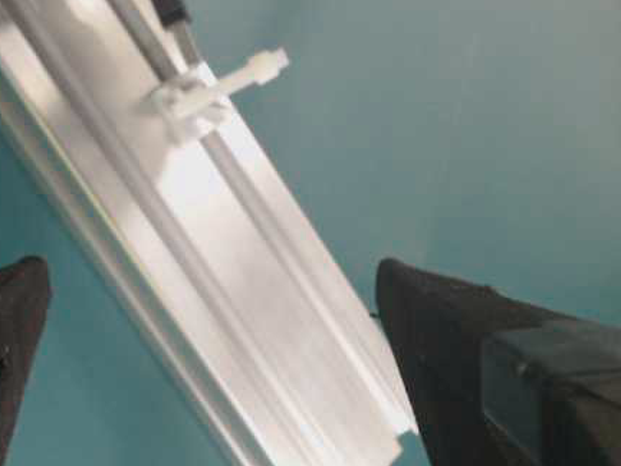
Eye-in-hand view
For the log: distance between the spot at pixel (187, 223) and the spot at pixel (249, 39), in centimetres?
8.8 centimetres
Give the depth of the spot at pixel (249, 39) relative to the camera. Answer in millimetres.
330 millimetres
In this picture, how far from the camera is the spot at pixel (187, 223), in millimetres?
274 millimetres
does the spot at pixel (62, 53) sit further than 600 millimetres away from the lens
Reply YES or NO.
NO
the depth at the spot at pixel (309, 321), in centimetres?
29.2 centimetres
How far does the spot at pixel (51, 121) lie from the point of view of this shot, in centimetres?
25.3 centimetres
